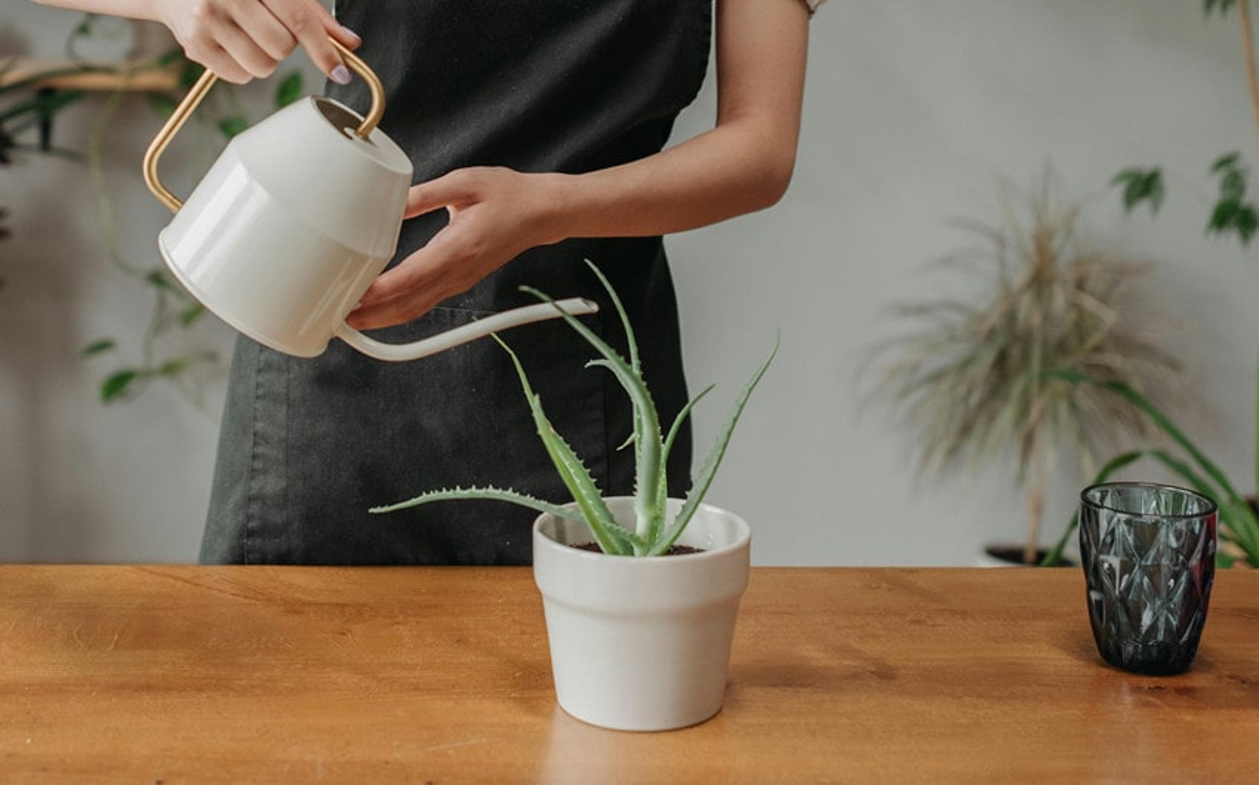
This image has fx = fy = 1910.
Question: Looking at this photo, what's the depth of the spot at pixel (357, 227), in millimeters?
Answer: 1080 millimeters

Question: Length of the straight line joining the white watering can located at (304, 228) and the aloe vera plant located at (642, 442), in millimeters?
Answer: 228 millimeters

Question: what depth is the white ceramic pot located at (643, 619) at
(in millimeters)
Answer: 1053 millimeters

Question: What distance separates the aloe vera plant located at (642, 442) from the camera, in millimeters?
Answer: 1113 millimeters

Question: Could you estimate how far the aloe leaf located at (642, 415) is from the camera, in millimeters?
Answer: 1088 millimeters

Question: What's the depth of the dark glass tumbler located at (1147, 572) in this frame, in millimeters?
Answer: 1155 millimeters

Question: Can you tell how far the white watering can located at (304, 228) is from the camera, in millimeters?
Answer: 1068 millimeters

Question: Is it the spot at pixel (277, 368) or the spot at pixel (286, 655) that's closer to the camera?
Answer: the spot at pixel (286, 655)

